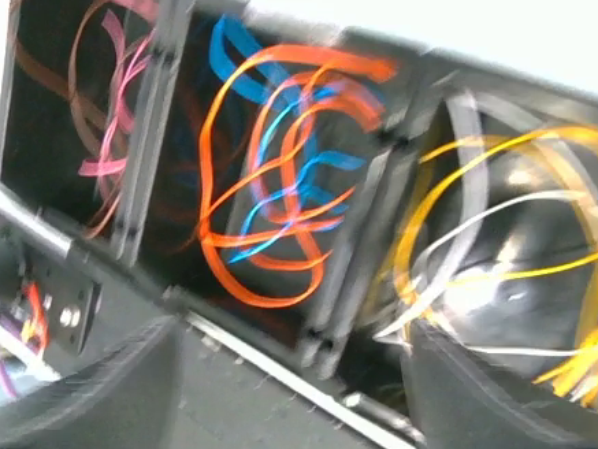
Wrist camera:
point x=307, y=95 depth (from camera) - 296 mm
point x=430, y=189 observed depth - 233 mm
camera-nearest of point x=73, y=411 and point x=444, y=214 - point x=73, y=411
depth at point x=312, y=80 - 291 mm
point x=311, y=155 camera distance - 305 mm
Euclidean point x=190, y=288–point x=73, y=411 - 238 mm
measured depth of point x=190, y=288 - 319 mm
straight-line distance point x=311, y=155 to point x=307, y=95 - 33 mm
